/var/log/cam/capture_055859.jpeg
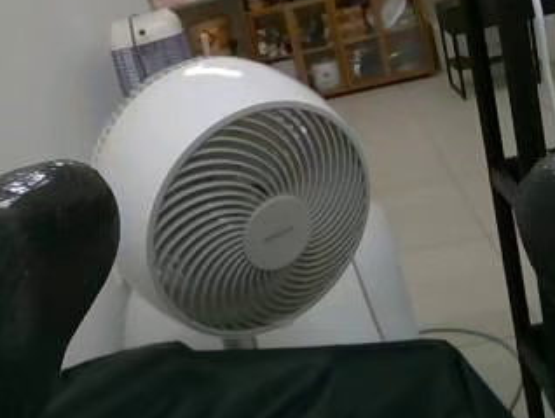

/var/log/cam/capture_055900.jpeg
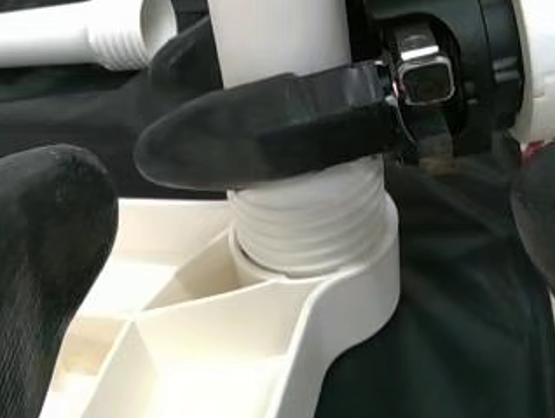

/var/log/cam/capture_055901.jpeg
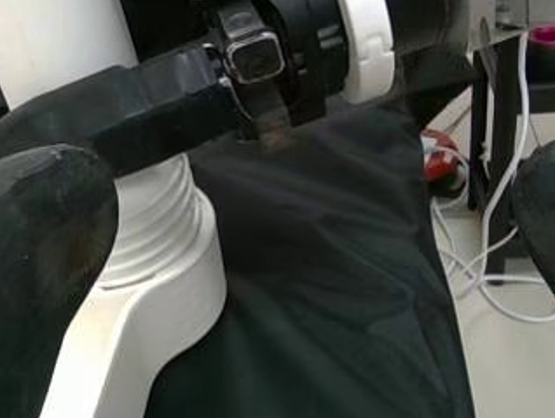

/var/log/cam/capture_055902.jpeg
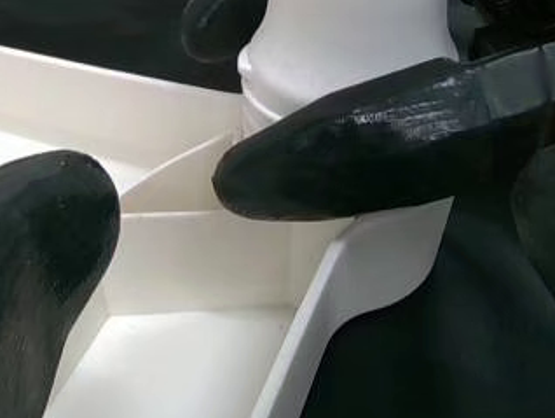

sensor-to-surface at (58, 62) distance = 21 cm.
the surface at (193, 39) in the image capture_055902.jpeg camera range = 18 cm.
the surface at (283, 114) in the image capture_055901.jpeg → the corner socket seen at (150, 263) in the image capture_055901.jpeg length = 7 cm.
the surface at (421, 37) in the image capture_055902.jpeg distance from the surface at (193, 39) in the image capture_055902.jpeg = 7 cm.
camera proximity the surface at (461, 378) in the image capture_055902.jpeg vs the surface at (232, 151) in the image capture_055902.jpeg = The surface at (232, 151) in the image capture_055902.jpeg.
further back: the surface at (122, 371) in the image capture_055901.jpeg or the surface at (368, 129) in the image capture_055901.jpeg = The surface at (368, 129) in the image capture_055901.jpeg.
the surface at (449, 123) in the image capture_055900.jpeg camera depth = 19 cm.
